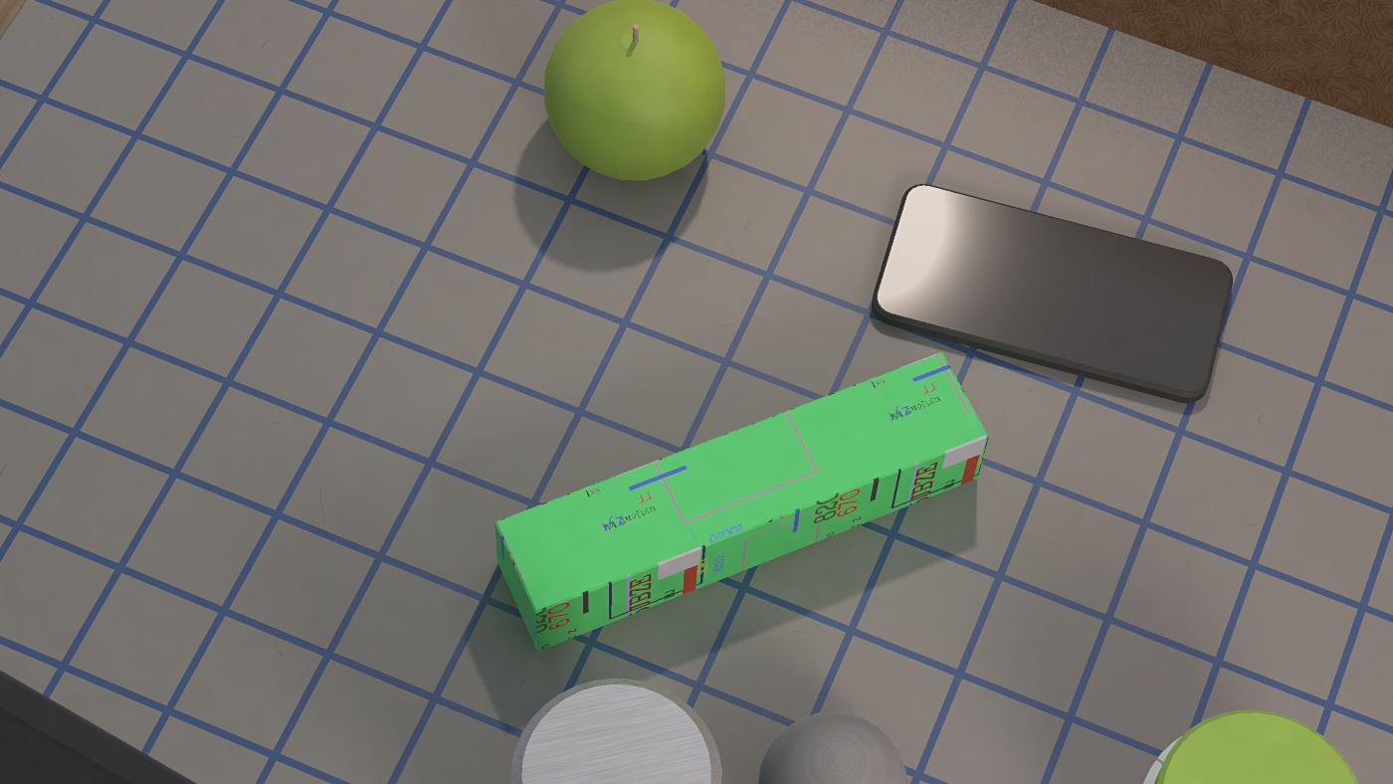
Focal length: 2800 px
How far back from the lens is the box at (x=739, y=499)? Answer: About 43.6 inches.
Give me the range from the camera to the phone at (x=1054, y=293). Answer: About 46.9 inches.
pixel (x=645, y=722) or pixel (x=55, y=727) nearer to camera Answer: Pixel (x=55, y=727).
